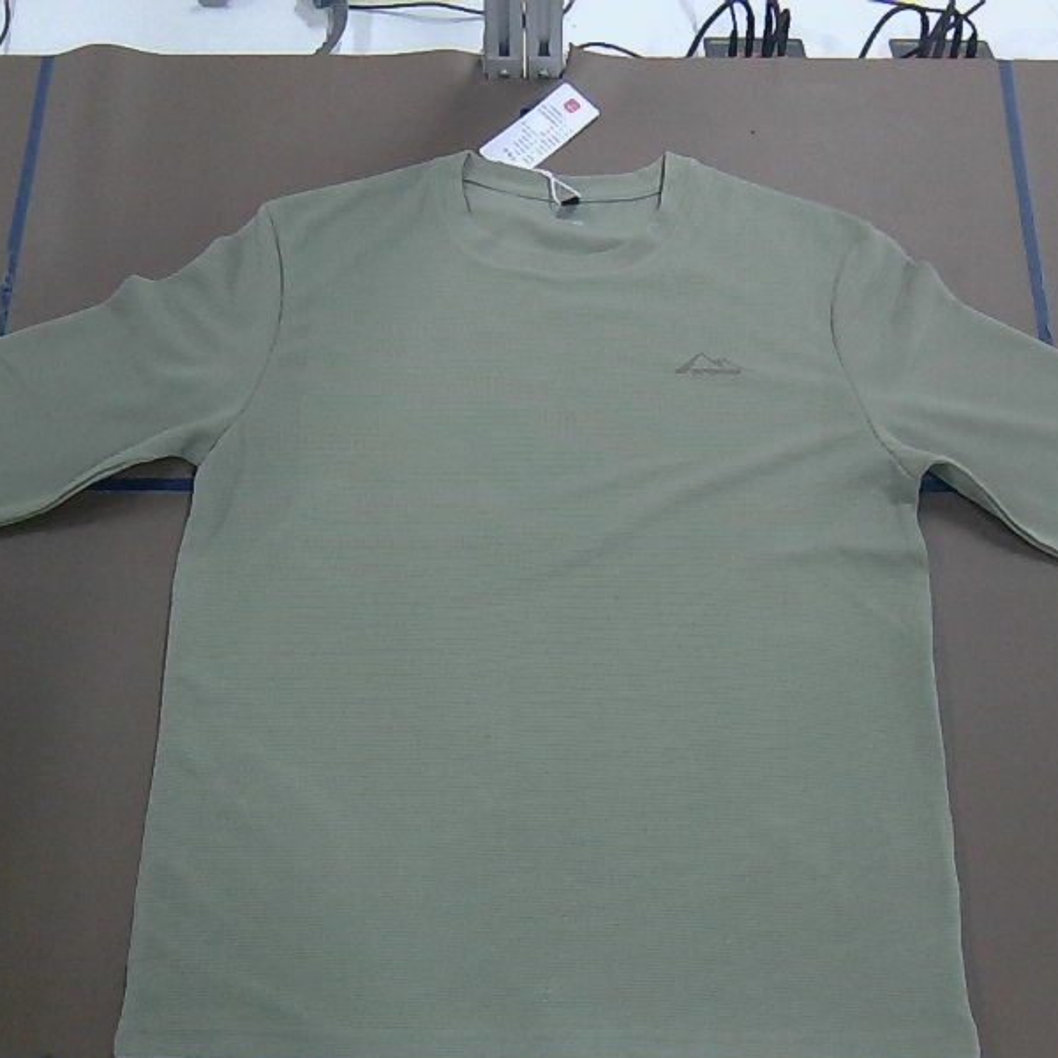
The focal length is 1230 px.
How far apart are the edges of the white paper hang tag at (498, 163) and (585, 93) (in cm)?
9.9
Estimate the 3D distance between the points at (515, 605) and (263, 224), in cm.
37.6
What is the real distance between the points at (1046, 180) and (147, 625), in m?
0.78
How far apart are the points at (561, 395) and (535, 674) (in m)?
0.22
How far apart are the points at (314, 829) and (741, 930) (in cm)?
28.3
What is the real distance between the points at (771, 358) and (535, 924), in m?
0.46
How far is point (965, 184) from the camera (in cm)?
99.7
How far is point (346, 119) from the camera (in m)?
1.02
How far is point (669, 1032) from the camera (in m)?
0.76
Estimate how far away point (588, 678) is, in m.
0.85
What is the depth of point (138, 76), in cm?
102.6
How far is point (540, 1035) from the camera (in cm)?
75.8
